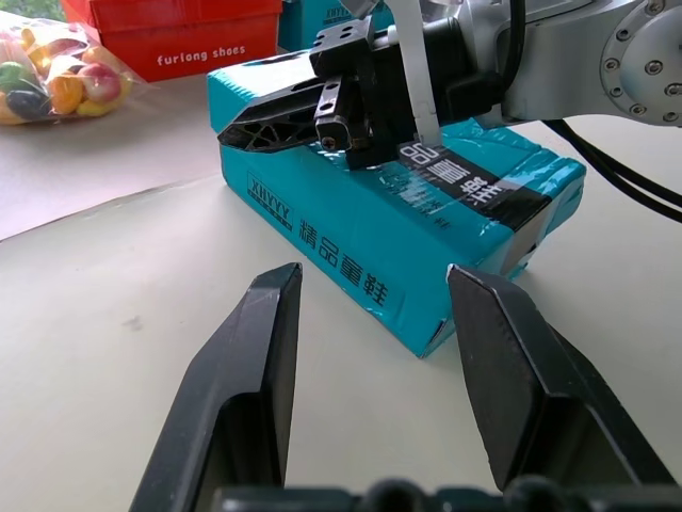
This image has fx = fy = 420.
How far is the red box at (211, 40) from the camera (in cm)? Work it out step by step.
Physical size: about 19.5 cm
Edge pixels: (100, 40), (276, 40)
Size in pixels = 276 - 100 = 176 px
Distance from the camera = focal length * physical size / size in pixels = 420 * 19.5 / 176 = 46.5 cm
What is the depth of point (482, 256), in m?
0.186
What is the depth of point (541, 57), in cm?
17.9
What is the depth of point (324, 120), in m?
0.178
